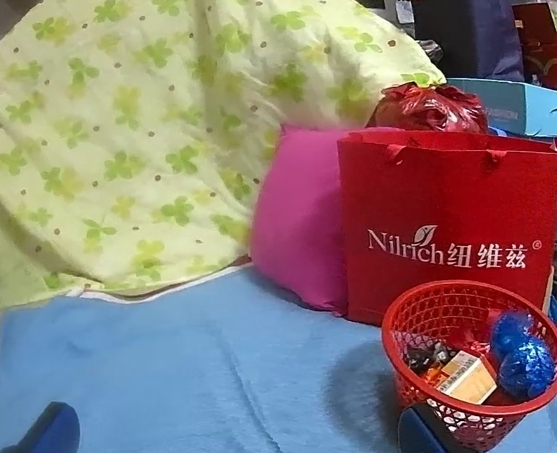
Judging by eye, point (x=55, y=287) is 1.059 m from the camera.
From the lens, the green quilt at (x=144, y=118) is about 1.160 m away.
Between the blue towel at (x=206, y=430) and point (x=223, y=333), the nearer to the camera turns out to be the blue towel at (x=206, y=430).
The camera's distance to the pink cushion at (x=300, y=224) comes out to 0.762 m.
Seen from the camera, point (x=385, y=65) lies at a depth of 0.828 m.
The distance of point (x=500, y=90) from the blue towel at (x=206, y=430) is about 0.874 m.
